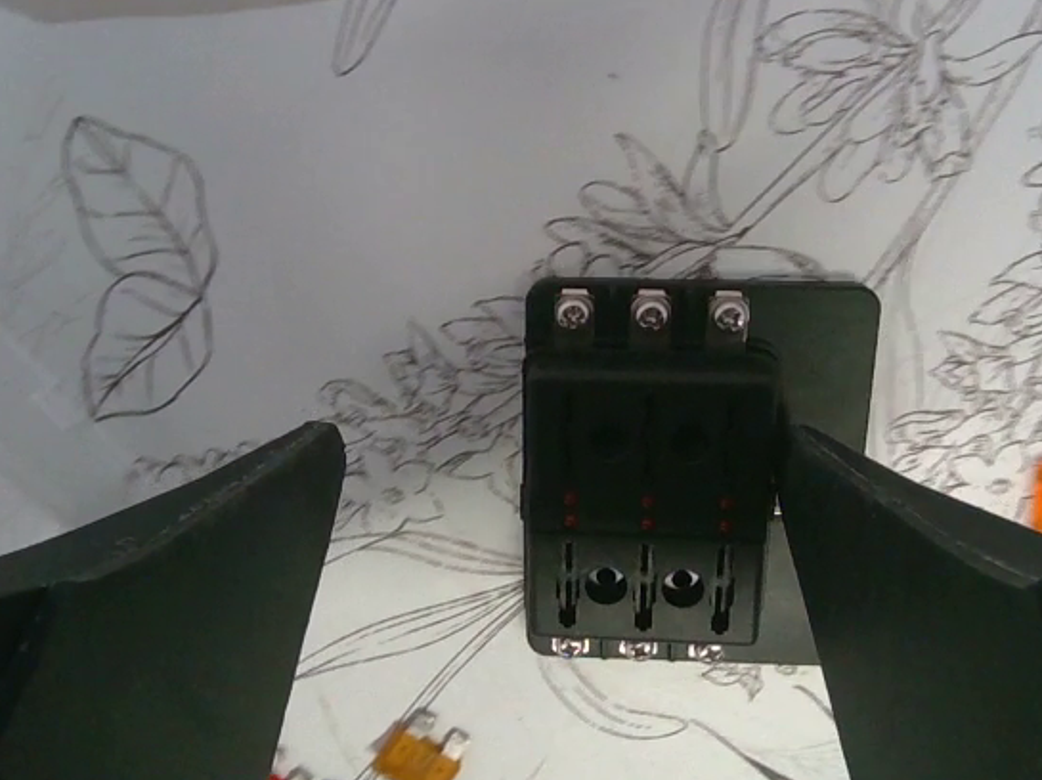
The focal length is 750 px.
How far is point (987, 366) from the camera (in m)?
0.154
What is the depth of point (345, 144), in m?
0.151
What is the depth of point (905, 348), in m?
0.154
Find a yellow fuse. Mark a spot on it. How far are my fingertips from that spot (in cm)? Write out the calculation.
Where the fingertips would meet: pixel (533, 438), depth ~ 15.0 cm
Yellow fuse: pixel (421, 765), depth ~ 18.2 cm
Ahead = object depth - fingertip depth = 18.2 - 15.0 = 3.2 cm
Right of the fingertips ~ -2.9 cm
Down from the fingertips ~ 8.4 cm
Straight-line distance = sqrt(ahead**2 + right**2 + down**2) = sqrt(3.2**2 + (-2.9)**2 + 8.4**2) = 9.4 cm
